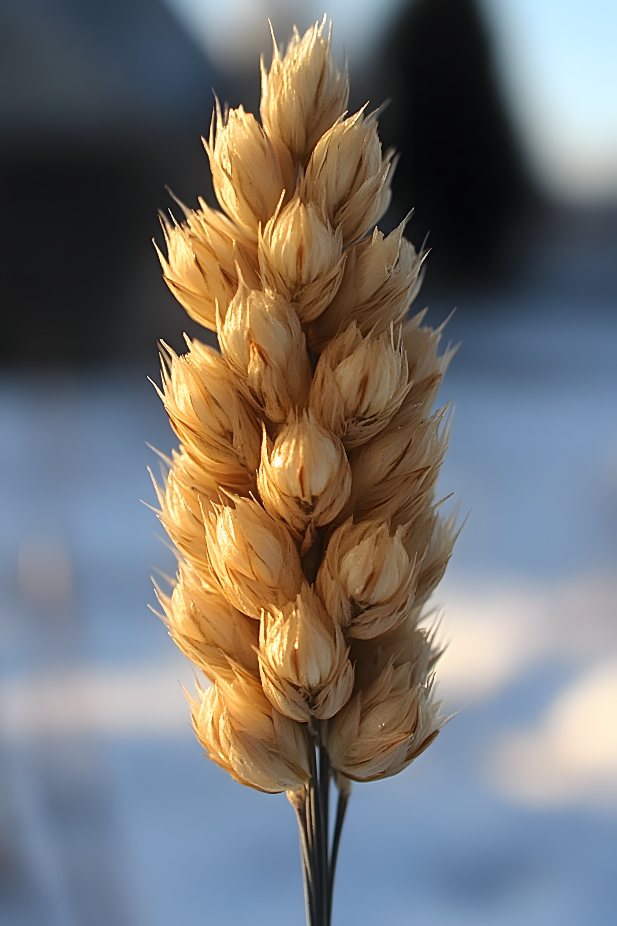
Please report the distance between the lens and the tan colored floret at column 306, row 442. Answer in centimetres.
11.3 cm
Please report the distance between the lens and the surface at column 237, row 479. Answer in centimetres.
12.4 cm
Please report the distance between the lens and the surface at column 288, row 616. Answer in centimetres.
11.5 cm
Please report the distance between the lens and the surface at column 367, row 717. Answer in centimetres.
12.1 cm
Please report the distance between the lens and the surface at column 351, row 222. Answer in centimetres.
12.0 cm
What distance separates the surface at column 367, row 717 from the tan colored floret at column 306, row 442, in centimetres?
3.2 cm
